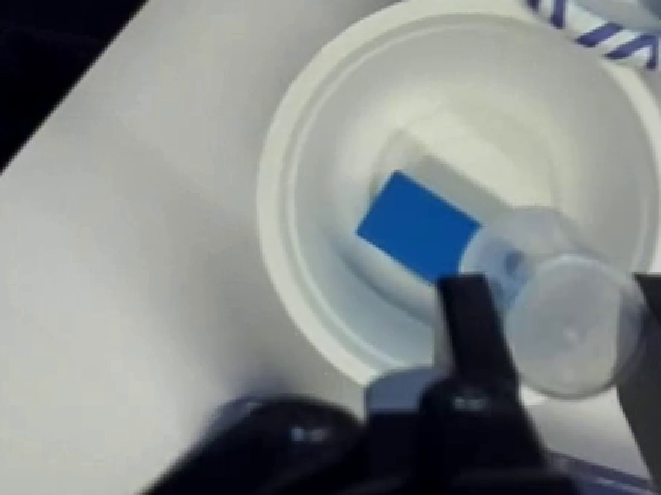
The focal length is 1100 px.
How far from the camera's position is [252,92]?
0.48 meters

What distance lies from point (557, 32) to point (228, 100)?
0.15m

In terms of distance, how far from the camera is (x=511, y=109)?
0.45 meters

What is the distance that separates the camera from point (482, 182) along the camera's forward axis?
0.46 meters

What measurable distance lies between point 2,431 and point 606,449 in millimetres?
266

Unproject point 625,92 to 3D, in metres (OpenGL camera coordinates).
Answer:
(0.108, 0.057, -0.399)

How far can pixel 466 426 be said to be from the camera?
0.12 meters

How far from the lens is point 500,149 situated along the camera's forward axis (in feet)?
1.51

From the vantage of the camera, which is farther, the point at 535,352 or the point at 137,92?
the point at 137,92

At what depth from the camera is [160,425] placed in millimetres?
492

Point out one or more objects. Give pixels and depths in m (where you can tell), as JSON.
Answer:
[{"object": "clear lid", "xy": [580, 331]}, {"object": "white bowl", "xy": [325, 166], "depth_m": 0.459}]

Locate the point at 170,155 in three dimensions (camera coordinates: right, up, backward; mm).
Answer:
(-69, 40, -481)

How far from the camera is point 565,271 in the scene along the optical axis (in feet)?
0.54

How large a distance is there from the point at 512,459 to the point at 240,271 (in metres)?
0.37

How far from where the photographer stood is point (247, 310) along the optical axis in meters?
0.48

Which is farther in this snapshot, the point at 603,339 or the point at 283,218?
the point at 283,218

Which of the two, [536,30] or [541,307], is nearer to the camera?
[541,307]

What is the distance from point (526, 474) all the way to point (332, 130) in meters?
0.35
